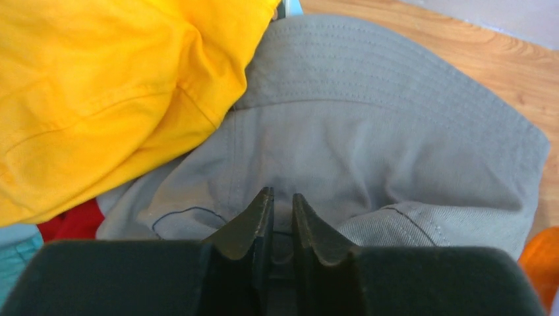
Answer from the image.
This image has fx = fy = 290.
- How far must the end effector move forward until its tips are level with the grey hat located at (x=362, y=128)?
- 3.3 centimetres.
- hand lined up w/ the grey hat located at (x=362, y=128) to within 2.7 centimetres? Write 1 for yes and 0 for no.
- 0
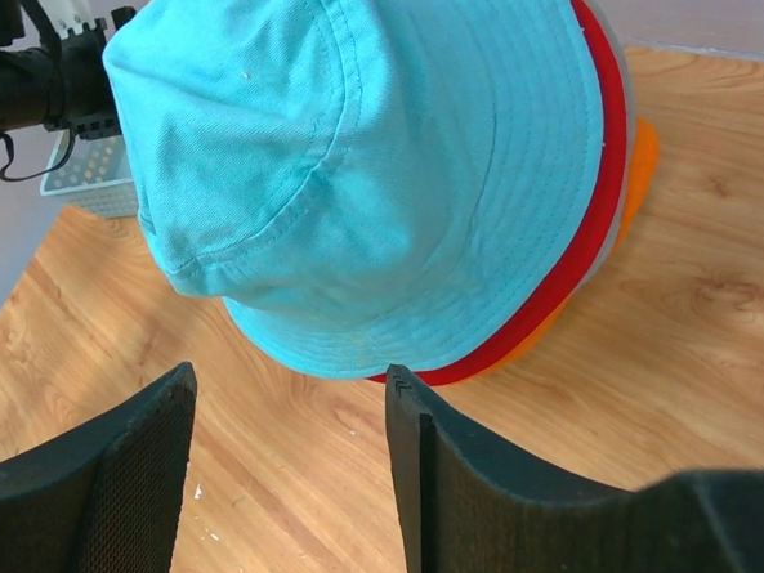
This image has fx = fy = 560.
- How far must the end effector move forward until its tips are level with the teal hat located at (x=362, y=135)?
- 7.6 centimetres.
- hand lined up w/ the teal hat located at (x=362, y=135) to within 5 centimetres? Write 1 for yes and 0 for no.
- 1
